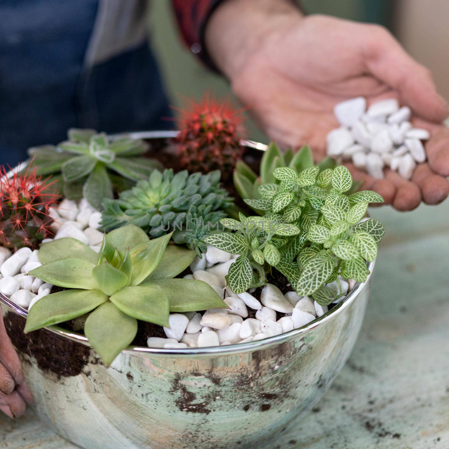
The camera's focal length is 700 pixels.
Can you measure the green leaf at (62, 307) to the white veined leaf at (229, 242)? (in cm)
roughly 9.6cm
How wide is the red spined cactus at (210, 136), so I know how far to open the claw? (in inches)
roughly 2.1in
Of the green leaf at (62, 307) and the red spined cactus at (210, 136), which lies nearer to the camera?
the green leaf
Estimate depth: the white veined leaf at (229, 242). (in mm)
roughly 386mm
